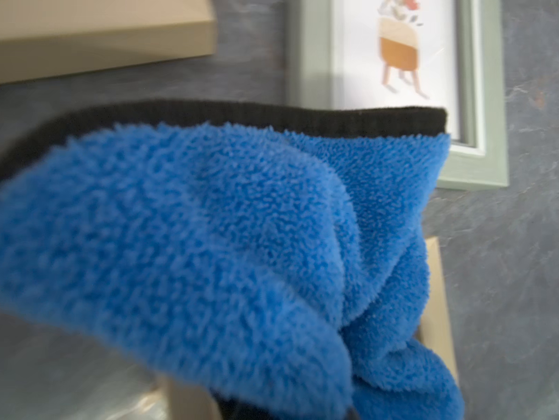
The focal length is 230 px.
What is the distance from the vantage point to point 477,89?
0.145 m

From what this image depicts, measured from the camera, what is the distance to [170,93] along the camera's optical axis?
0.354ft

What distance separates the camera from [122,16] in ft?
0.283

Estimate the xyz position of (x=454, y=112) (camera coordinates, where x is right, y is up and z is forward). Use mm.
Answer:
(116, 61, 151)

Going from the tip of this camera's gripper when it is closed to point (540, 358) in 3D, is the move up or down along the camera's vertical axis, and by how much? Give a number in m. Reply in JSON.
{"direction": "down", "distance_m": 0.063}

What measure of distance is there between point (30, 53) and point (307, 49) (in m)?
0.107

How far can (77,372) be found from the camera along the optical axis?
0.096m

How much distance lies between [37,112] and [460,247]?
0.781 ft

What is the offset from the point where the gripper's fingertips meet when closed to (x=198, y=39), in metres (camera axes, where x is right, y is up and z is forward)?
(-0.038, 0.118, 0.006)

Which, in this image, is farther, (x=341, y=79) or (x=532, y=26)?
(x=532, y=26)

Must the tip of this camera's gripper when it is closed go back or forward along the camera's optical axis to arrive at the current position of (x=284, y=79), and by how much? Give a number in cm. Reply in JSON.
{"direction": "forward", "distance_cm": 2.8}

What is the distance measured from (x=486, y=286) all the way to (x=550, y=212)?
0.099m

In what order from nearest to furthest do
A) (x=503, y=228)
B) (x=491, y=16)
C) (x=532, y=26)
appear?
(x=491, y=16) < (x=503, y=228) < (x=532, y=26)

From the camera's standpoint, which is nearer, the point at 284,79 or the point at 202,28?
the point at 202,28

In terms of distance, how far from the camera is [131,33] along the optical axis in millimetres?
89

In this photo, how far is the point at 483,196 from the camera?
169 millimetres

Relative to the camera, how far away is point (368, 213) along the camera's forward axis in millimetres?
75

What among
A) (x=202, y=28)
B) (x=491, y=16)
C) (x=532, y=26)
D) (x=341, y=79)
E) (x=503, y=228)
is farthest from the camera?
(x=532, y=26)

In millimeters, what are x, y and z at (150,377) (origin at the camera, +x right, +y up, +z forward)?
(-55, -67, 103)

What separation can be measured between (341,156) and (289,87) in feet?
0.228

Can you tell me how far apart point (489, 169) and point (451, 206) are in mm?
30

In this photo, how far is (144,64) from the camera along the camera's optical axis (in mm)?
105

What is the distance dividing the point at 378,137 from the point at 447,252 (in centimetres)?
12.7

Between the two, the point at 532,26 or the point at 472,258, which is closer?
the point at 472,258

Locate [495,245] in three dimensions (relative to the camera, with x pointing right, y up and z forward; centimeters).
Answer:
(16.1, -2.5, 17.2)

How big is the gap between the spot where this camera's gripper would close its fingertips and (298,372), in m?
0.052

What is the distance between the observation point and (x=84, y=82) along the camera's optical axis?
0.099 meters
